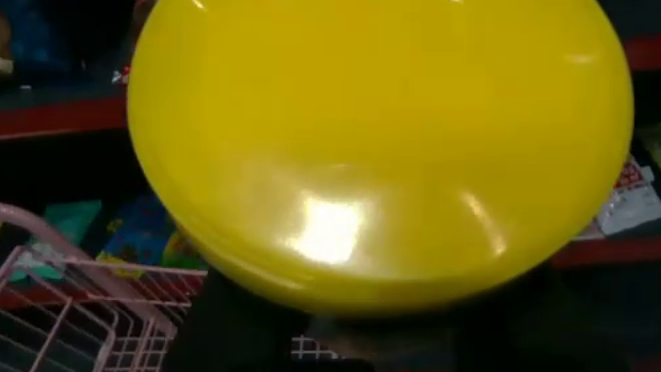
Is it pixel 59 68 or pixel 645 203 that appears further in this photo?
pixel 645 203

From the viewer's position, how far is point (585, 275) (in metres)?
1.158

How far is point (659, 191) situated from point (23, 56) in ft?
3.755

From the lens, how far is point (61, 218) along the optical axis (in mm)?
1022

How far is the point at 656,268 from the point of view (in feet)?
3.816

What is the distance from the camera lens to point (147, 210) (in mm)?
995

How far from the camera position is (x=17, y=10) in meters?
0.632

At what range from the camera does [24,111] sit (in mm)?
615

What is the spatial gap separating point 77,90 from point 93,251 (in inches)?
18.20

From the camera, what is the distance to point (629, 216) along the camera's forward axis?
2.675ft

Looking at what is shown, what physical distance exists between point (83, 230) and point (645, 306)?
1.398 m

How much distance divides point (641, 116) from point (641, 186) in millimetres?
220

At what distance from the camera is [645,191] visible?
2.734ft

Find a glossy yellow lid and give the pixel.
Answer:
(380,114)

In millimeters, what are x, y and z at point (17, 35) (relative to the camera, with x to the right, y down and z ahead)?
(-457, -220, 631)

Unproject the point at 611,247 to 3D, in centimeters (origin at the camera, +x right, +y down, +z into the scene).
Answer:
(52.6, 11.5, 80.9)

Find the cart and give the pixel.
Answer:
(43, 327)
